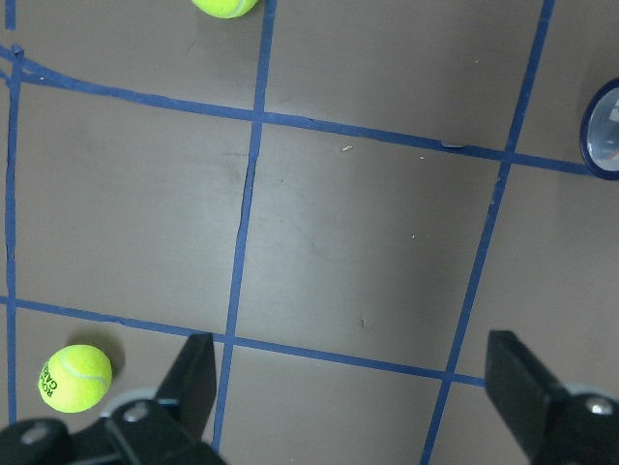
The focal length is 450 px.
distance gripper fingertips→the yellow-green tennis ball seen at (x=75, y=377)?
Answer:
Around 393mm.
